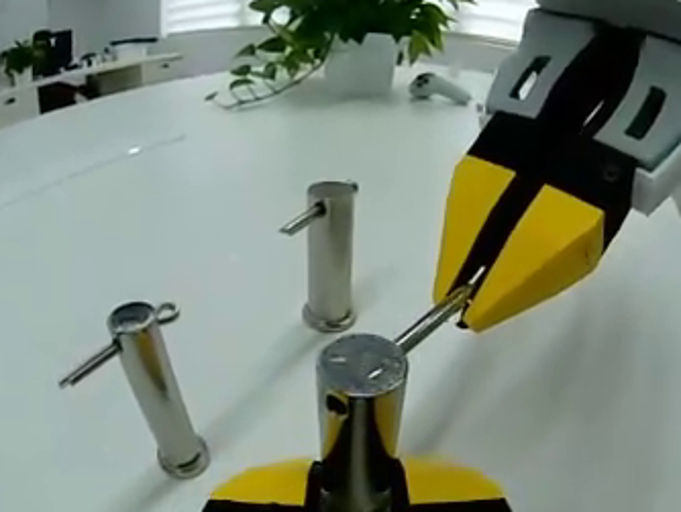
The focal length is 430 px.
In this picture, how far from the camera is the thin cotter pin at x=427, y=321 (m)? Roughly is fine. 0.11
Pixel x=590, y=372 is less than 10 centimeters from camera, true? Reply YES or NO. NO
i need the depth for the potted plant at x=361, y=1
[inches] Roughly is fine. 26
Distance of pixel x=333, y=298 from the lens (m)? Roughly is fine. 0.19
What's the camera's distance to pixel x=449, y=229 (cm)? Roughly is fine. 13
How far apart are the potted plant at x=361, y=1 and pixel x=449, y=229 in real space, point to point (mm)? 682
